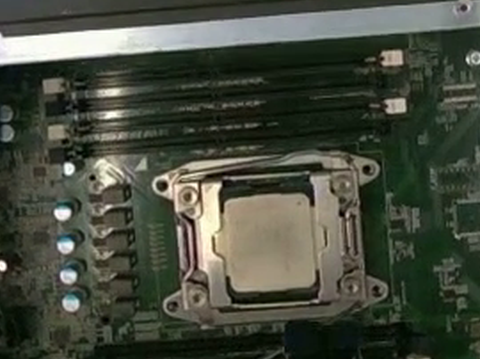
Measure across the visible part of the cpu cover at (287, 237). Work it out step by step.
Physical size ≈ 8.3 cm
Edges: (178, 246), (362, 231)
Size in the image = √((362 - 178)² + (246 - 231)²) = 185 px
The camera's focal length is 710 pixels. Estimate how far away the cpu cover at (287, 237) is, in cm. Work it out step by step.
Distance = focal length × physical size / size in the image = 710 × 8.3 / 185 = 31.9 cm
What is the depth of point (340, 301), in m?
0.317
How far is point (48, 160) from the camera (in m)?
0.323
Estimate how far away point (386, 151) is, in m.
0.321
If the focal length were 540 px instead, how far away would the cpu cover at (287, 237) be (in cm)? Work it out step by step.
Distance = focal length × physical size / size in the image = 540 × 8.3 / 185 = 24.2 cm
